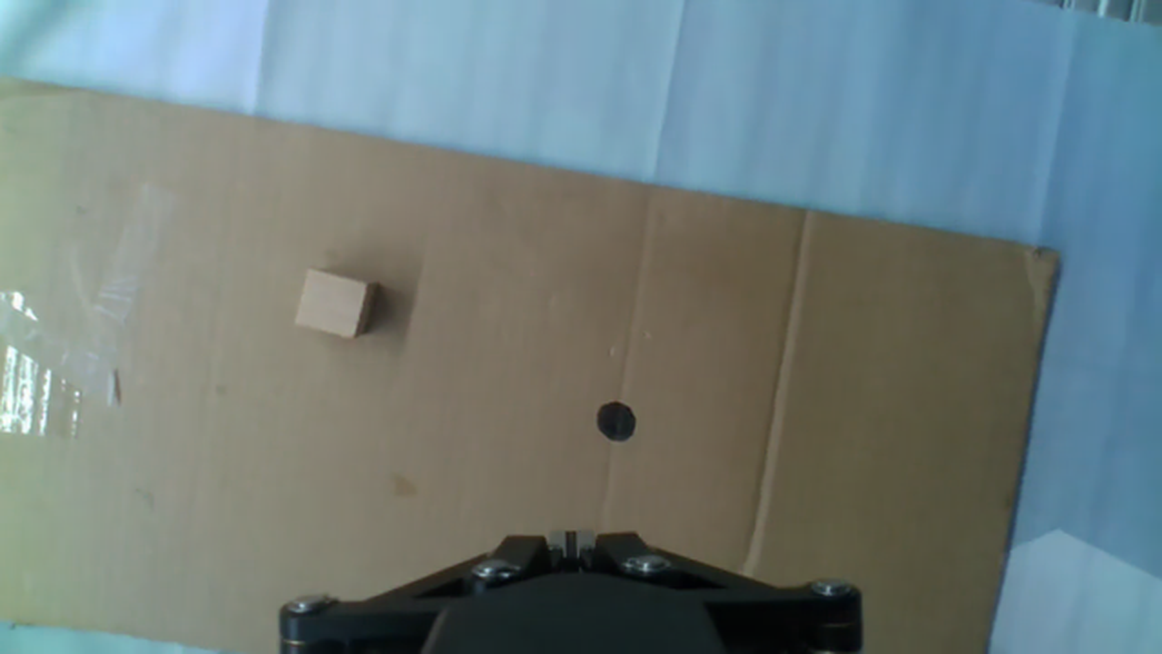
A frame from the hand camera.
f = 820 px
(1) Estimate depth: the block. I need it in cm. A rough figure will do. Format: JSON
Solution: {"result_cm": 41}
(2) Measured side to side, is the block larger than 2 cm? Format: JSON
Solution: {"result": true}
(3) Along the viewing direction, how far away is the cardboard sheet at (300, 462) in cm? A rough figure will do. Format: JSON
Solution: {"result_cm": 45}
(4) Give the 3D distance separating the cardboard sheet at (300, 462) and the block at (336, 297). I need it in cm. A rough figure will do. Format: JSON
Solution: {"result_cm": 10}
